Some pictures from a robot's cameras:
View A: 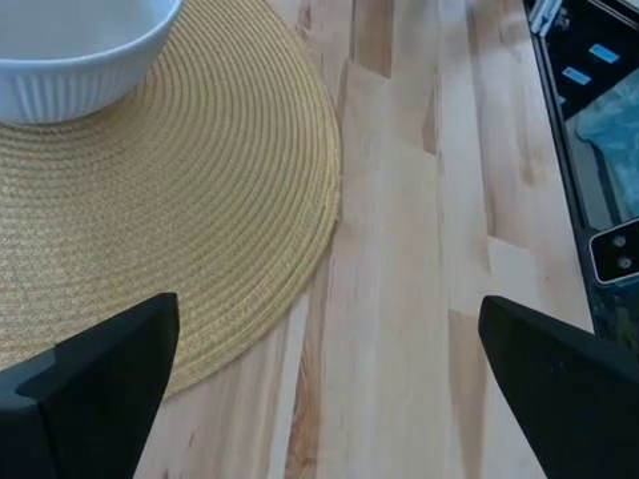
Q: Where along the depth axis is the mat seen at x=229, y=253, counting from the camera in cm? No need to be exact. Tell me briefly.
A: Maybe 23 centimeters.
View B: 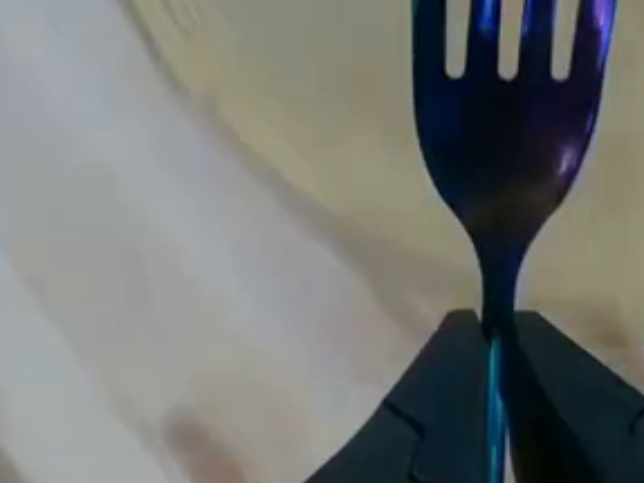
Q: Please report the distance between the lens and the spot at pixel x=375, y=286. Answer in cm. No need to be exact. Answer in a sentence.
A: I'd estimate 23 centimeters.
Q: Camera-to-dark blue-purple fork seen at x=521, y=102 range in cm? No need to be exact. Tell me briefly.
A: Maybe 10 centimeters.
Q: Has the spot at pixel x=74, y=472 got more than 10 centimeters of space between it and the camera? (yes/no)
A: yes
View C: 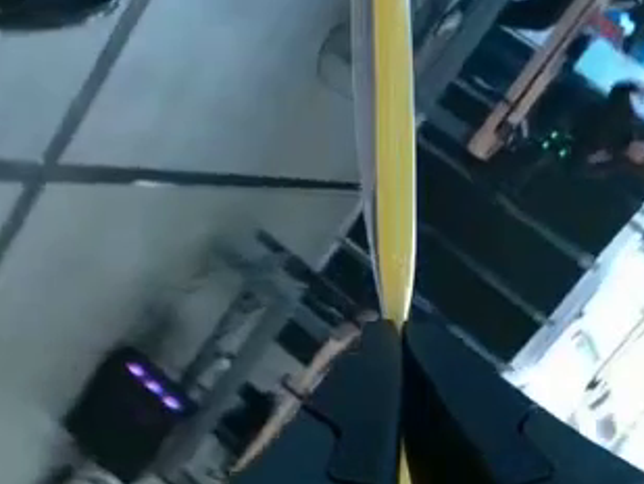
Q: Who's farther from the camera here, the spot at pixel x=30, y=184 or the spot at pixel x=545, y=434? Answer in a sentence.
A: The spot at pixel x=30, y=184 lies farther out.
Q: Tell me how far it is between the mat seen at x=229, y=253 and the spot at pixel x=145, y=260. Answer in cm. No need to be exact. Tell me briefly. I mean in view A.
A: Straight line: 4 centimeters.
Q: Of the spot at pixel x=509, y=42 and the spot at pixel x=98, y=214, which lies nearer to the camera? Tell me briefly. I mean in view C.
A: The spot at pixel x=98, y=214, it seems.
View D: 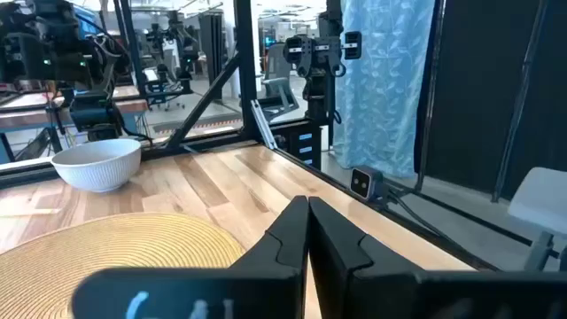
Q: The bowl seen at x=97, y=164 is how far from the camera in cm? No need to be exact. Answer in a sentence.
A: It's roughly 51 centimeters from the lens.
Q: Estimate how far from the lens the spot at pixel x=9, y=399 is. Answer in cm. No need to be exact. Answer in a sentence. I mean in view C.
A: I'd estimate 282 centimeters.
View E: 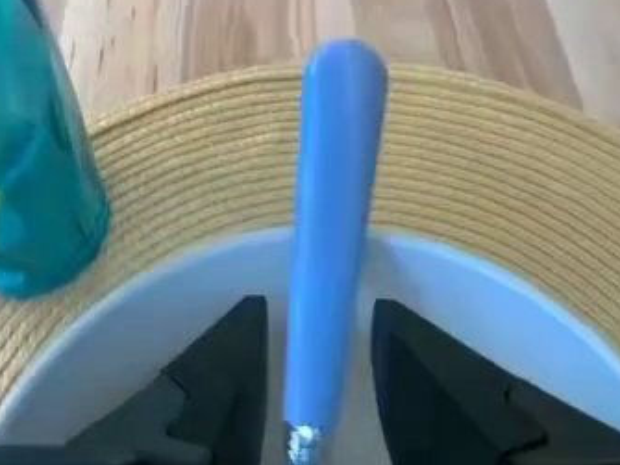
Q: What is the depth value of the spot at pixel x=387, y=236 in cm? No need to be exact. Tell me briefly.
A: Around 14 centimeters.
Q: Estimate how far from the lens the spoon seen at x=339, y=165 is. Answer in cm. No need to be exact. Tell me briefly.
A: Somewhere near 13 centimeters.
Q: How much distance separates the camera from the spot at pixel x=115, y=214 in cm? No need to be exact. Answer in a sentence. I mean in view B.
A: The camera is 25 centimeters from the spot at pixel x=115, y=214.
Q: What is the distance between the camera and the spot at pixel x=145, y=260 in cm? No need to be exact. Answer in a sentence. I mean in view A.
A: Its depth is about 21 centimeters.
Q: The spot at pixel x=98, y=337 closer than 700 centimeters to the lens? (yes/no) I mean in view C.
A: yes
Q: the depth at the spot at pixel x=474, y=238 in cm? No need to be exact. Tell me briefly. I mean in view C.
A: Estimated at 360 centimeters.
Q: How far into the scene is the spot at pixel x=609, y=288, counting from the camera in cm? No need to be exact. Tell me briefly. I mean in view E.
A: 21 centimeters, roughly.
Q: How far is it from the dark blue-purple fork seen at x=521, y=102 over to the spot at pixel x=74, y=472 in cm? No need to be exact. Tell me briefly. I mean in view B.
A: roughly 21 centimeters
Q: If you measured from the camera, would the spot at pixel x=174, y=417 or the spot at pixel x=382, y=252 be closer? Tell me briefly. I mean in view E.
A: The spot at pixel x=174, y=417, it seems.
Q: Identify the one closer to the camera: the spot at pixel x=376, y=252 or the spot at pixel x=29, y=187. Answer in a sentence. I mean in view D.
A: The spot at pixel x=376, y=252 is nearer the lens.
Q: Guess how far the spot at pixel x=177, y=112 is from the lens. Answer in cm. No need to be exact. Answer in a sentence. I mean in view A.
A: Its depth is about 26 centimeters.
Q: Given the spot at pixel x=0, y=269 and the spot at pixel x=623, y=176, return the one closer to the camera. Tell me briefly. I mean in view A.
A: The spot at pixel x=0, y=269, it seems.
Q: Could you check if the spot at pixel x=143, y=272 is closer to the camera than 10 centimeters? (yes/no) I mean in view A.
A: no
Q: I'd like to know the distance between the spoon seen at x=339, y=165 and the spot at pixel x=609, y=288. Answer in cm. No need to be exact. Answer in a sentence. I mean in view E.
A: They're about 13 centimeters apart.
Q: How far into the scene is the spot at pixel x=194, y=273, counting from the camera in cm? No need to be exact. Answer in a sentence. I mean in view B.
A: I'd estimate 24 centimeters.
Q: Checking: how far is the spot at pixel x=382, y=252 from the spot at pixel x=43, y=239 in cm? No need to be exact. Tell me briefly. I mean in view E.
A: Somewhere around 11 centimeters.
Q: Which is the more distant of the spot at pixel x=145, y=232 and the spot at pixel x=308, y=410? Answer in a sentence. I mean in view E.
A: The spot at pixel x=145, y=232 is more distant.
